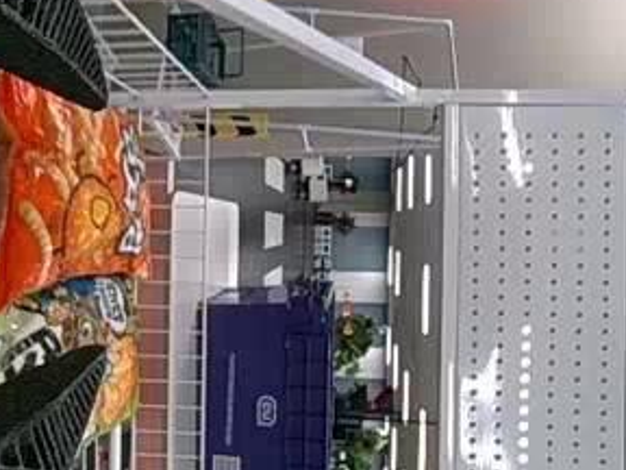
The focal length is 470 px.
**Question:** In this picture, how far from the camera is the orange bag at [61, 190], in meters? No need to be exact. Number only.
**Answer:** 0.29

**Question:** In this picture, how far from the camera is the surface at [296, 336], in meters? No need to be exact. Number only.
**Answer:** 1.12

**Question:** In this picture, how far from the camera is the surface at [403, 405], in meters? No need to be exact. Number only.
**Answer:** 8.29

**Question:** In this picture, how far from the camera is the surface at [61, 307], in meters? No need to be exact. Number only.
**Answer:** 0.33

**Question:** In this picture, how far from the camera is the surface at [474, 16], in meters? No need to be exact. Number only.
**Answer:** 2.10

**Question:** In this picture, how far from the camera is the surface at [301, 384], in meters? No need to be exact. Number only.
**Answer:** 1.12

